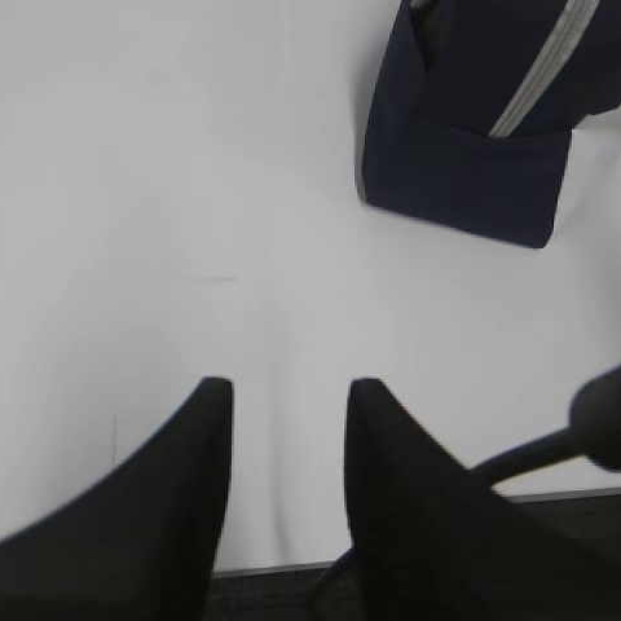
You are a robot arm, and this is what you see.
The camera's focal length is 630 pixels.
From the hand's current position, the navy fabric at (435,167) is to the right.
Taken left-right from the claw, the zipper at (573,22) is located 0.15 m to the right.
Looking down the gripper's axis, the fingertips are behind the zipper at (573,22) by 0.28 m.
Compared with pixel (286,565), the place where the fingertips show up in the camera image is higher.
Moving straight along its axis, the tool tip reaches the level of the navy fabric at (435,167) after 0.35 m.
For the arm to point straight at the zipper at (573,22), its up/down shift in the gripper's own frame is 0.08 m up.
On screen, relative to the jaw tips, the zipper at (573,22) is higher.
